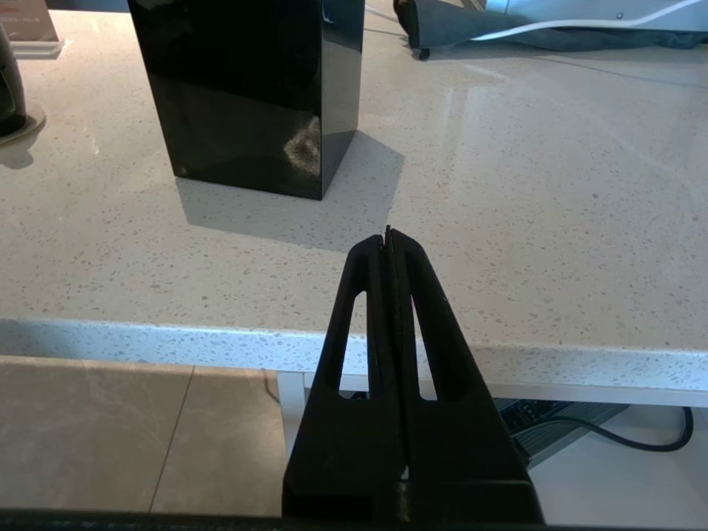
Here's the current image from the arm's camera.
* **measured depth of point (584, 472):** 103.9cm
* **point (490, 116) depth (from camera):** 46.9cm
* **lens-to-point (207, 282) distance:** 29.4cm
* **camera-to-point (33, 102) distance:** 46.8cm
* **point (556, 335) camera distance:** 26.5cm
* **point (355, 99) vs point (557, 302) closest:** Point (557, 302)
